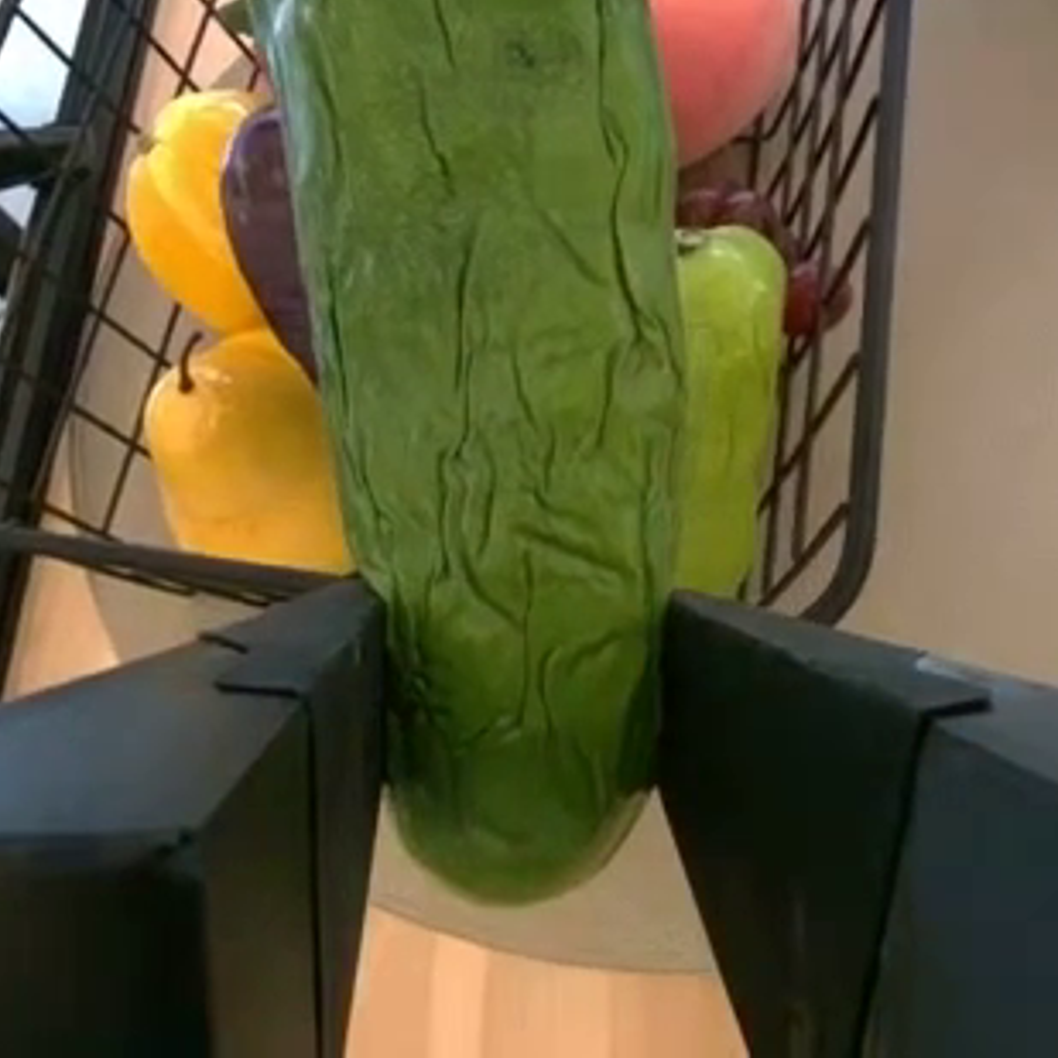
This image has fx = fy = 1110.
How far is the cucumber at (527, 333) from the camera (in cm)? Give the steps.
Real size ≈ 3.5 cm
Endpoints: (320, 374), (680, 304)
Size in the image = √((680 − 320)² + (374 − 304)²) = 367 px
Depth = focal length × real size ÷ size in the image = 1110 × 3.5 ÷ 367 = 10.6 cm
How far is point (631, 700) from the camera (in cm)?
10.6
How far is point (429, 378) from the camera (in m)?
0.10
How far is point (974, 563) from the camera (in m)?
0.30
